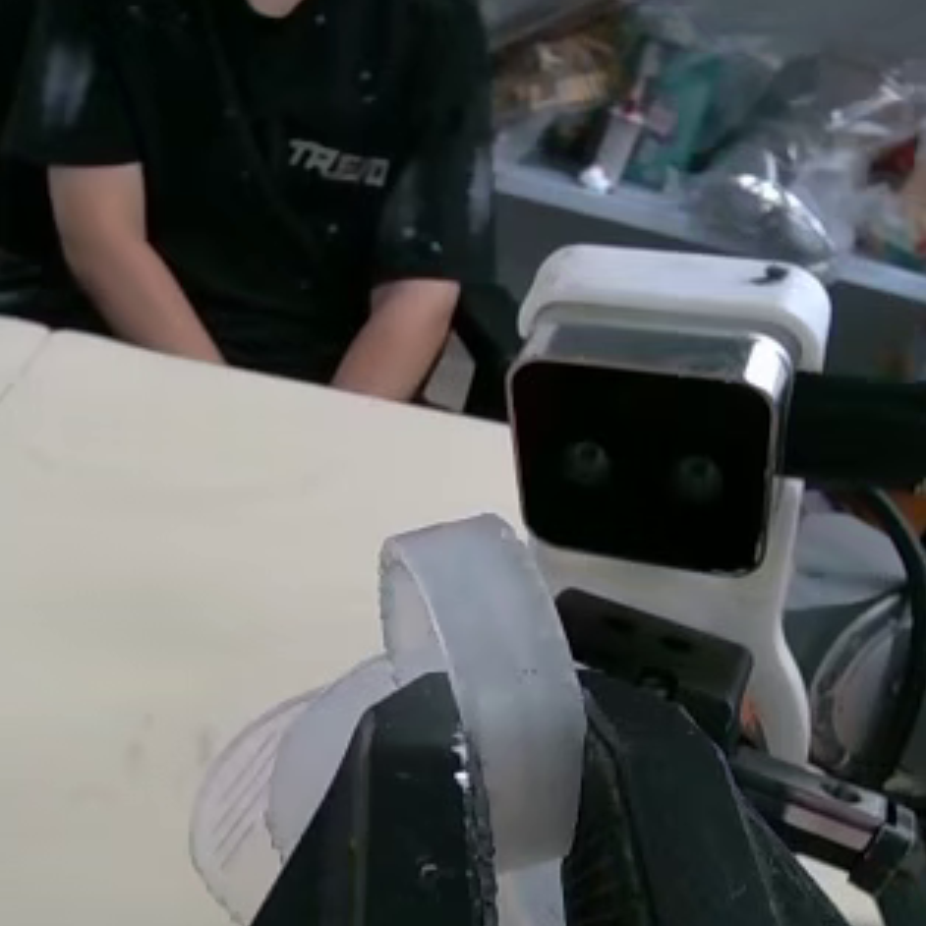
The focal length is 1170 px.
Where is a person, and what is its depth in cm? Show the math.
Pixel: (249, 119)
Endpoints: (10, 157), (491, 157)
Size in the image = 491 - 10 = 481 px
Physical size ~ 42.1 cm
Distance from the camera = focal length * physical size / size in the image = 1170 * 42.1 / 481 = 102.4 cm
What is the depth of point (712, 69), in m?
1.418
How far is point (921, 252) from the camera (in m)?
1.383
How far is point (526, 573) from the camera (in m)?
0.100
